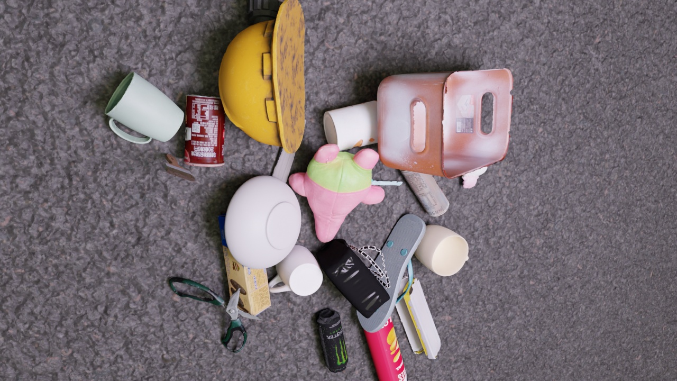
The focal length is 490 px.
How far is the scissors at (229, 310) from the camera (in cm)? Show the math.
Edge pixels: (171, 277), (239, 350)
True span across the view ≈ 19.5 cm
Apparent span = √((239 − 171)² + (350 − 277)²) = 100 px
Depth = focal length × true span ÷ apparent span = 490 × 19.5 ÷ 100 = 95.5 cm
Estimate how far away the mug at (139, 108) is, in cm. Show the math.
Edge pixels: (112, 94), (172, 137)
True span across the view ≈ 12.5 cm
Apparent span = √((172 − 112)² + (137 − 94)²) = 74 px
Depth = focal length × true span ÷ apparent span = 490 × 12.5 ÷ 74 = 82.8 cm
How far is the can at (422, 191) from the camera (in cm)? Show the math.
Edge pixels: (408, 171), (438, 216)
True span across the view ≈ 11.8 cm
Apparent span = √((438 − 408)² + (216 − 171)²) = 54 px
Depth = focal length × true span ÷ apparent span = 490 × 11.8 ÷ 54 = 107.1 cm
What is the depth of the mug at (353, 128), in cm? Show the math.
Edge pixels: (324, 132), (377, 120)
True span across the view ≈ 10.5 cm
Apparent span = √((377 − 324)² + (132 − 120)²) = 54 px
Depth = focal length × true span ÷ apparent span = 490 × 10.5 ÷ 54 = 95.3 cm
